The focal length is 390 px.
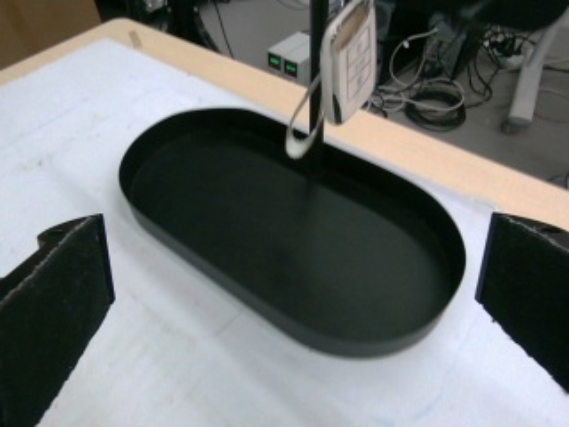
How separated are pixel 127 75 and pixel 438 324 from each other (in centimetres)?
45.4

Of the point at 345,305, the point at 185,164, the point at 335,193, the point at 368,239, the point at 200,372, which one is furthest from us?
the point at 185,164

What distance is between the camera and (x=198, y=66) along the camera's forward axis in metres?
0.526

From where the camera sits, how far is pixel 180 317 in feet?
0.882

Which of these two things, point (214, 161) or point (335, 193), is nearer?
point (335, 193)

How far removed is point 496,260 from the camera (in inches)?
3.64

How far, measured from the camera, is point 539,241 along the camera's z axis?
0.081m

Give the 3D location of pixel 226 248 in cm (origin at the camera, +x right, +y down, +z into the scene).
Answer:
(-4.7, 2.8, 30.7)

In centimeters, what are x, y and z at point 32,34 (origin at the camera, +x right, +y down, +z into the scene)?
(-107.3, -76.4, 155.1)

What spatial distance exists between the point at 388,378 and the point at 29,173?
1.222ft

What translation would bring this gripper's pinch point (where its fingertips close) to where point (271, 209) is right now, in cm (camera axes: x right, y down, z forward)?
(-1.1, -1.0, 22.0)

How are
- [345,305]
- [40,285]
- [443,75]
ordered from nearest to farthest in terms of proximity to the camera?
[40,285] → [345,305] → [443,75]

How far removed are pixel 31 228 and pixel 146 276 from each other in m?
0.126

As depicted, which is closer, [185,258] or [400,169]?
[185,258]

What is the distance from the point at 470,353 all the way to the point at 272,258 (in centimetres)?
14.5

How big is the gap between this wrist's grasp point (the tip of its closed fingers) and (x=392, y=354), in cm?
17.7

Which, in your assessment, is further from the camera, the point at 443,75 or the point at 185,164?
the point at 443,75

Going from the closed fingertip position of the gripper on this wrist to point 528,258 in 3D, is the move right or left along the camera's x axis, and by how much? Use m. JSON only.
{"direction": "right", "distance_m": 0.051}

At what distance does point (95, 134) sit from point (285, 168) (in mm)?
217

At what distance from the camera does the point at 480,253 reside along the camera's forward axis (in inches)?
12.02

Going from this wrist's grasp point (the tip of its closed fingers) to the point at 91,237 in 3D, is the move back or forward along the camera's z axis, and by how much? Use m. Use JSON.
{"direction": "back", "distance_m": 0.031}

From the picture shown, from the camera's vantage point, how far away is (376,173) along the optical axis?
1.081ft

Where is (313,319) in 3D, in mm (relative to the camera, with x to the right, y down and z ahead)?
(19, 72, 266)

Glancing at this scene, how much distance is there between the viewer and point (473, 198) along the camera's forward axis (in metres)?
0.364

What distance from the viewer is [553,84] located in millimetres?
1593

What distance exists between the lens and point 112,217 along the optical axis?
329 mm

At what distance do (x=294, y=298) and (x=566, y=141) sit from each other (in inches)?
57.70
